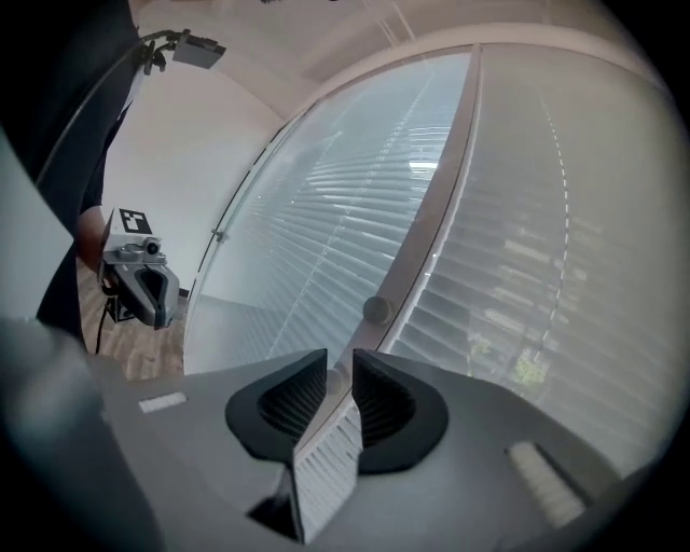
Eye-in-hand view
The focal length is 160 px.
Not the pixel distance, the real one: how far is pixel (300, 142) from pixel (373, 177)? about 0.600 metres
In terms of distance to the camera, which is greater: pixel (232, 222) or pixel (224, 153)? pixel (224, 153)
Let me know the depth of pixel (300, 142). about 0.648 metres
